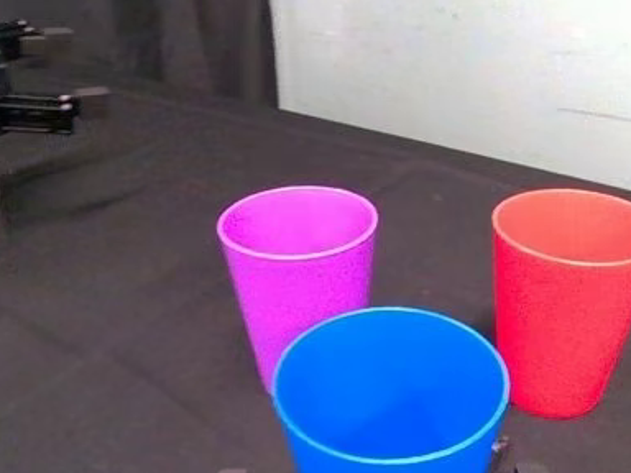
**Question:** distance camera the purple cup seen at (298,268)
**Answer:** 9.3 inches.

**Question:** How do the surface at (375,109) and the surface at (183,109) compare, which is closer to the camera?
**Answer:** The surface at (183,109).

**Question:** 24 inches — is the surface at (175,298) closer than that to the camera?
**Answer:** Yes.

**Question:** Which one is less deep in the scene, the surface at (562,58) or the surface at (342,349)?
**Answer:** The surface at (342,349).

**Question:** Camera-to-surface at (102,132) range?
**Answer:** 24.9 inches.

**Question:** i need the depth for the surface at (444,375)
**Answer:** 7.9 inches.

